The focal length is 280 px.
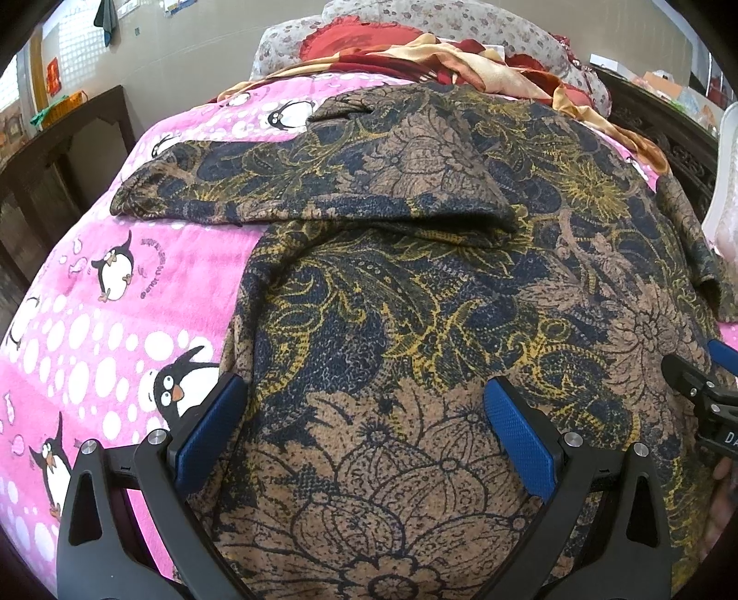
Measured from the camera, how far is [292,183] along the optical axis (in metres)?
0.17

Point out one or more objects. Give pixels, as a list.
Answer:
- dark wooden cabinet [56, 162]
- pink penguin bedspread [116, 296]

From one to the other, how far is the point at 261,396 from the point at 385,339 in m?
0.06

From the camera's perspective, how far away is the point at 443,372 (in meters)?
0.11

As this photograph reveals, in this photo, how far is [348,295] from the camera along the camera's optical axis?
12.8cm

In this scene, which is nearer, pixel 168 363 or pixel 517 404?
pixel 517 404

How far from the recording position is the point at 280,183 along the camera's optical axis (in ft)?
0.57

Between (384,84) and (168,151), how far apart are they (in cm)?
25.0

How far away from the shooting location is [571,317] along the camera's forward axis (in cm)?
11.7

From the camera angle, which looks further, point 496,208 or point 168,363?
point 496,208

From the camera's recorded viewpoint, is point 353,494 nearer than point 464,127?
Yes

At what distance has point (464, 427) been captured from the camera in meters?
0.10

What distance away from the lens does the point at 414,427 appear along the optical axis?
96 mm

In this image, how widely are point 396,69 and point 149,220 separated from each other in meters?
0.35

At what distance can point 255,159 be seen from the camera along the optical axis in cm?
19.8

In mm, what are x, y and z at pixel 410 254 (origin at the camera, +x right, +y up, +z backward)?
(23, 24, -143)

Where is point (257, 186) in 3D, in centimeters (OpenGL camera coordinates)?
(-7.6, 8.0, -17.5)

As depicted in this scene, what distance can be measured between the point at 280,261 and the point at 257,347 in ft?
0.14
